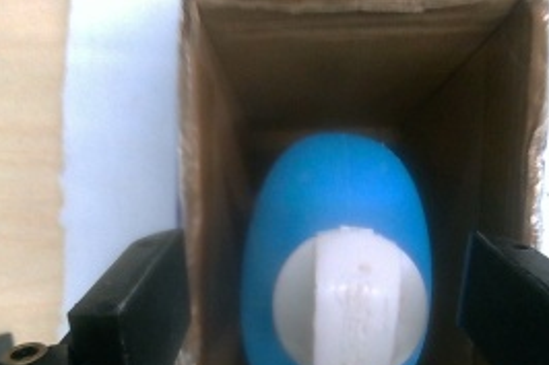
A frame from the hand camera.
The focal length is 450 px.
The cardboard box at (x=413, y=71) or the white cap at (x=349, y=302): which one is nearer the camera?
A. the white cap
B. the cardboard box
A.
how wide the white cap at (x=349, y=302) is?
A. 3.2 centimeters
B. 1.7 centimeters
A.
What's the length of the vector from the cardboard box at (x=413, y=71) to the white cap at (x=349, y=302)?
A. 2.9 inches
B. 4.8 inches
B.
